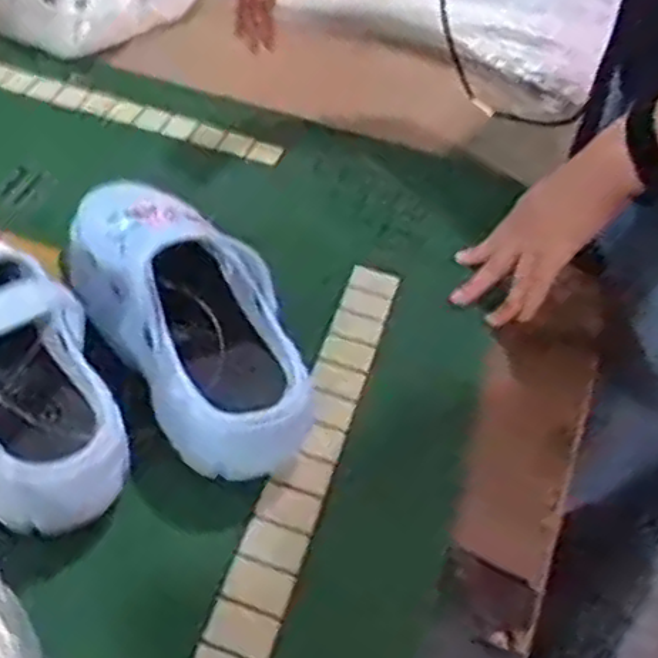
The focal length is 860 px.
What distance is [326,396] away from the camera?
0.65 metres

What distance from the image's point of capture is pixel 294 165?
85.6cm

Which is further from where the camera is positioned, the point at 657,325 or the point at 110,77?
the point at 110,77

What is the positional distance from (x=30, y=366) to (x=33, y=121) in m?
0.43

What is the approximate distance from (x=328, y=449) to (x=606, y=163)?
311 mm

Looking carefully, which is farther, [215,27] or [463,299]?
[215,27]

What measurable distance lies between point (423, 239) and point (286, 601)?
1.316 ft

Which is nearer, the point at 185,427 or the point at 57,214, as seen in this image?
the point at 185,427

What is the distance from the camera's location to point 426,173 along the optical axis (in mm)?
880

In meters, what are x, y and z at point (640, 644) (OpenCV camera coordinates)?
(0.419, 0.433, 1.262)

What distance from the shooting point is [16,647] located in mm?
409

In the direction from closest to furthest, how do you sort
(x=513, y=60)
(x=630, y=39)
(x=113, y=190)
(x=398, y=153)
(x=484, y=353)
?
1. (x=113, y=190)
2. (x=484, y=353)
3. (x=630, y=39)
4. (x=398, y=153)
5. (x=513, y=60)

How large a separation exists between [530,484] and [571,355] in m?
0.11

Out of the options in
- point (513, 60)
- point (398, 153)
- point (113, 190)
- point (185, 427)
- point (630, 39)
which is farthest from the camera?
point (513, 60)

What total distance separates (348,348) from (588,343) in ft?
0.85

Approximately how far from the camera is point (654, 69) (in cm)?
85.0

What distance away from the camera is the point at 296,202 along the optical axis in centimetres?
84.4

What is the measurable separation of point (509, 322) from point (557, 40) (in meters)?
0.46

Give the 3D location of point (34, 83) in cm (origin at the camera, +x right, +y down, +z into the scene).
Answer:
(-30.9, -25.9, 86.4)

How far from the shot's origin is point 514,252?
2.418 feet

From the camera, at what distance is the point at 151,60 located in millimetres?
1007

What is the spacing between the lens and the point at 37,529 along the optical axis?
499 mm

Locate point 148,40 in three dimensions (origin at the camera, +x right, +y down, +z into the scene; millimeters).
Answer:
(-217, -347, 1006)
